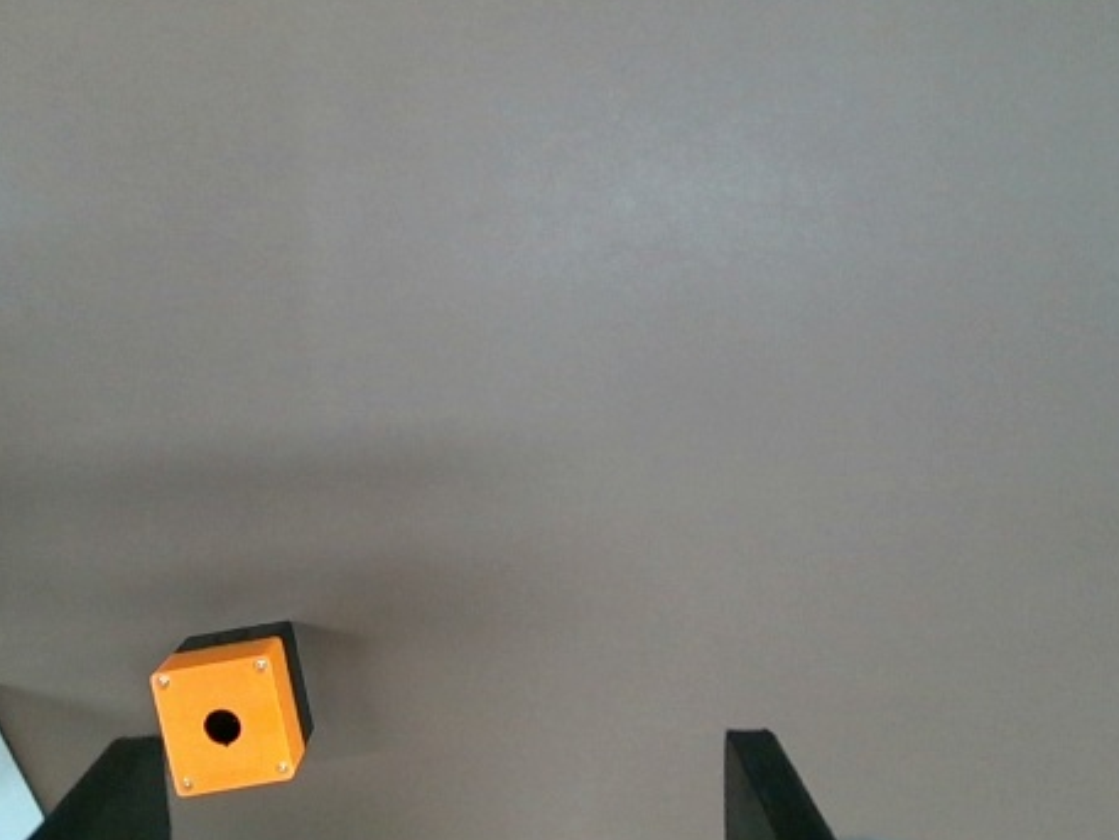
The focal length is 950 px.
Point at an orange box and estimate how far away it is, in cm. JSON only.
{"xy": [234, 711], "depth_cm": 55.4}
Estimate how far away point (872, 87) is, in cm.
57.7
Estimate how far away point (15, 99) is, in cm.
57.7
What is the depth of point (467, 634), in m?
0.615
